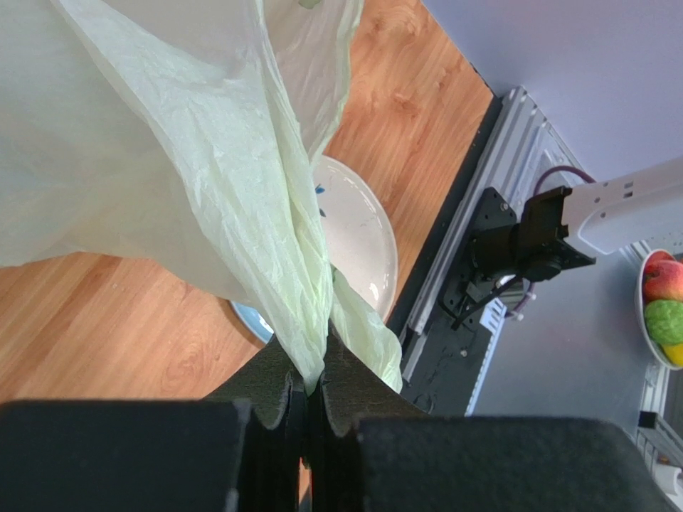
Q: Check which of pixel (554, 398) and pixel (632, 211) is farther from the camera.
A: pixel (554, 398)
Q: Roughly how far is pixel (632, 211) from pixel (181, 312) in the actual scene in millimetres?
A: 408 millimetres
Q: I want to know how far pixel (181, 312) is from the camera. I need it in millimetres.
A: 384 millimetres
Q: How much further from the lens than pixel (250, 334) is pixel (468, 296) in millimetres?
A: 162 millimetres
Q: Tell me: pixel (449, 139) or pixel (593, 101), which is nearer the camera?
A: pixel (449, 139)
